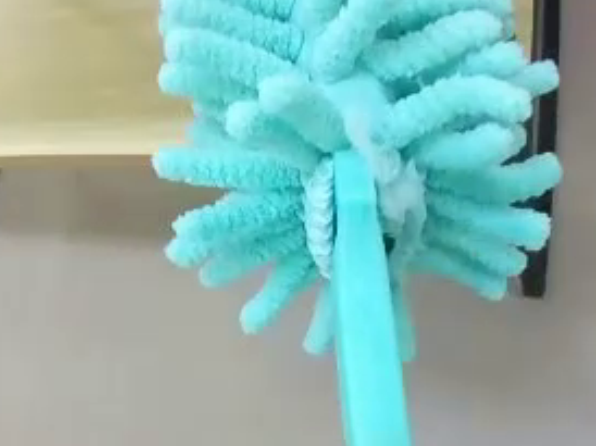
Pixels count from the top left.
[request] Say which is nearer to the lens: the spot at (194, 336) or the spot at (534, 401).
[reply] I'd say the spot at (534, 401).
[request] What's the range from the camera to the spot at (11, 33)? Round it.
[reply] 0.37 m.
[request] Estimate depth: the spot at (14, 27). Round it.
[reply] Roughly 0.37 m from the viewpoint.
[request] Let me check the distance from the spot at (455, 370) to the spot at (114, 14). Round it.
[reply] The distance is about 0.25 m.
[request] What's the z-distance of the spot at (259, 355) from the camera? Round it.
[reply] Roughly 0.45 m from the viewpoint.
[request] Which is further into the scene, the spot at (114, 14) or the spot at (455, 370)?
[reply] The farther one is the spot at (455, 370).
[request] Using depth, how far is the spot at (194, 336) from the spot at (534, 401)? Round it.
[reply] Around 0.20 m, point to point.
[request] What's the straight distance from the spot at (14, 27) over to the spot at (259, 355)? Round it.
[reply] Around 0.22 m.
